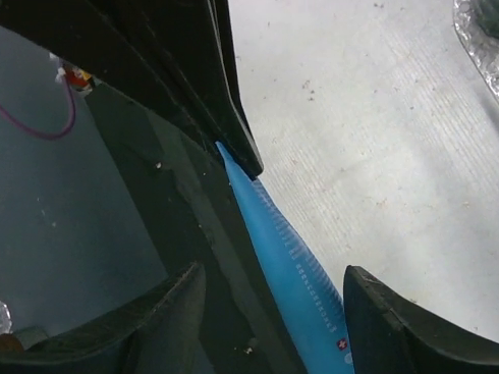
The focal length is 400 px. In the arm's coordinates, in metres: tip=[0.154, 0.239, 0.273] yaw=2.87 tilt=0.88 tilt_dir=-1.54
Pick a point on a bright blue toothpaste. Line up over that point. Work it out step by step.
Bright blue toothpaste: at (310, 304)
Where the gripper would land: (366, 232)
Error right in the image ≈ 0.017 m, after correcting for the viewing angle (in raw pixels, the point is left of the landing spot)
Error up in the image ≈ -0.008 m
Image right, in the arm's axes = (cos(yaw), sin(yaw)) = (cos(2.87), sin(2.87)) = (-0.963, 0.268)
Image up, in the arm's axes = (-sin(yaw), cos(yaw)) = (-0.268, -0.963)
Move = error right × image right + error up × image up = 0.017 × (-0.963, 0.268) + (-0.008) × (-0.268, -0.963) = (-0.014, 0.012) m
New position = tip + move = (0.154, 0.239) + (-0.014, 0.012) = (0.140, 0.251) m
Distance to move = √((-0.014)² + 0.012²) = 0.018 m
Lined up before the move (within 0.02 m)? 0.018 < 0.02, so yes
